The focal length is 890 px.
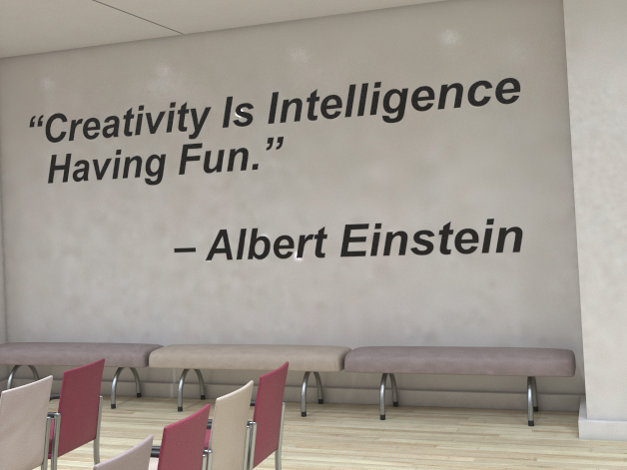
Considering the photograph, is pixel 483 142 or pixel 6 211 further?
pixel 6 211

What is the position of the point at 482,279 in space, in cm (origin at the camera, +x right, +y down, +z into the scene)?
(144, 38, 771)

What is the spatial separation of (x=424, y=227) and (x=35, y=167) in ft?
13.4

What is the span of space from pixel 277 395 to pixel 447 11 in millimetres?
4135

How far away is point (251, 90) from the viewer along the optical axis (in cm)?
827

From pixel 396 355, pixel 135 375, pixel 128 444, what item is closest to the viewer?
pixel 128 444

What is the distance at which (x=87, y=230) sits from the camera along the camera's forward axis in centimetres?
888

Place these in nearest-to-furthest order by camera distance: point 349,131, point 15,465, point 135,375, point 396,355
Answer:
1. point 15,465
2. point 396,355
3. point 349,131
4. point 135,375

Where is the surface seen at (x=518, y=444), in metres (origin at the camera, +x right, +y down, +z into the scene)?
(1.47, 1.50, 6.56)

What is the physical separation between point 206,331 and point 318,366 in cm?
144

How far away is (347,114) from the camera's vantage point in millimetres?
7998

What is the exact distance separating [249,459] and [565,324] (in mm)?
3691

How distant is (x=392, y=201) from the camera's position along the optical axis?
7.91 m

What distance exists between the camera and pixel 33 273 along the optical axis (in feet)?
29.8

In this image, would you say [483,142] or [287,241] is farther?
[287,241]

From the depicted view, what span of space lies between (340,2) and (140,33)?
2.03m

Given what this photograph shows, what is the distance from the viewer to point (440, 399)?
25.6 ft

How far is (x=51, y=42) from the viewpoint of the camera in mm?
8401

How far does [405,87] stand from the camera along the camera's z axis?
25.7 ft

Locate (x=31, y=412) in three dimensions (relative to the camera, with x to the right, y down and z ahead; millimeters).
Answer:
(-1553, 978, 4848)

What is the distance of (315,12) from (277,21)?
0.46 metres

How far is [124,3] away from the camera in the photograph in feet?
23.0
